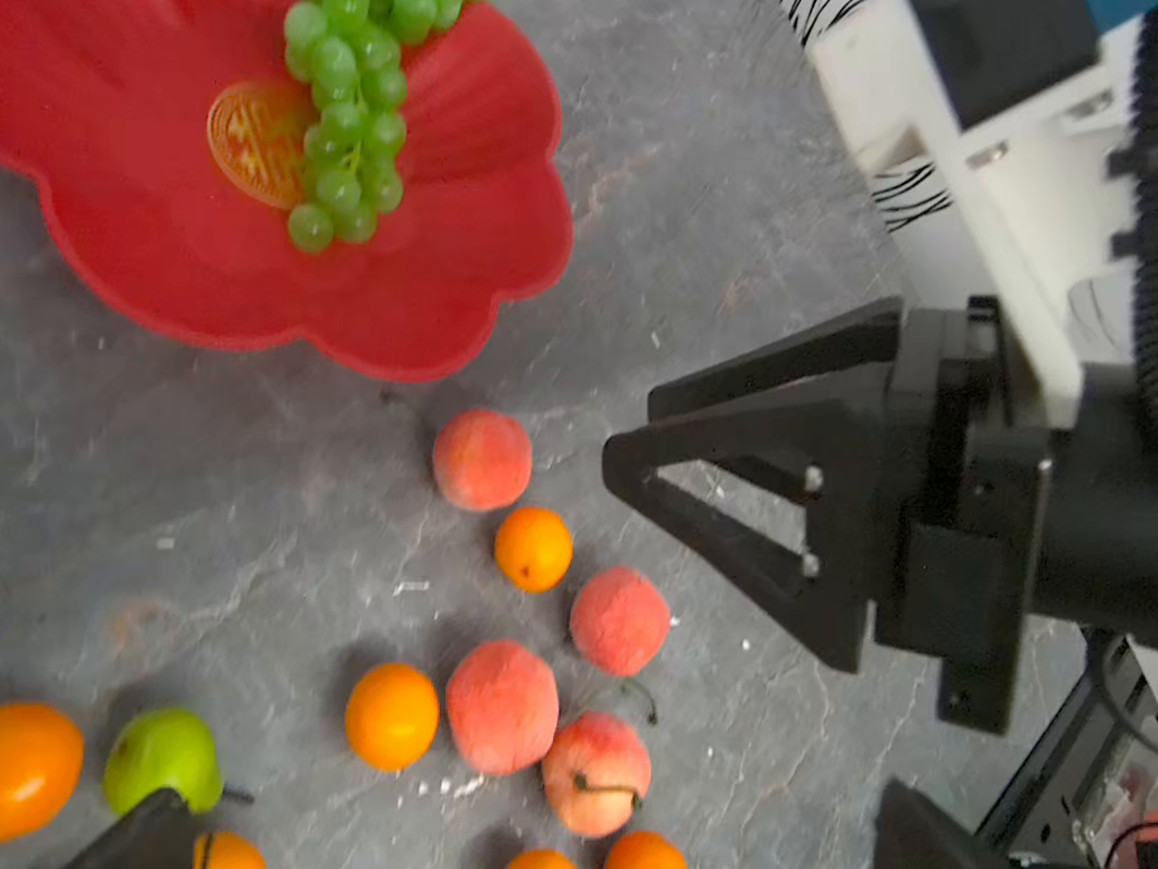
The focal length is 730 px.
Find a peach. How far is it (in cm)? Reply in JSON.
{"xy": [598, 766], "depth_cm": 27.6}
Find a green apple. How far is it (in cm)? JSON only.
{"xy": [163, 753], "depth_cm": 21.0}
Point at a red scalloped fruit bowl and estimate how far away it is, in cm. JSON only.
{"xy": [90, 17], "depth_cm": 29.1}
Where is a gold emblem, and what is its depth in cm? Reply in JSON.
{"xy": [257, 112], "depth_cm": 32.7}
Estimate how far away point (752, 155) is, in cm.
55.9
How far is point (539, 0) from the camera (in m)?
0.48
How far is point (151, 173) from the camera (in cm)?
29.1
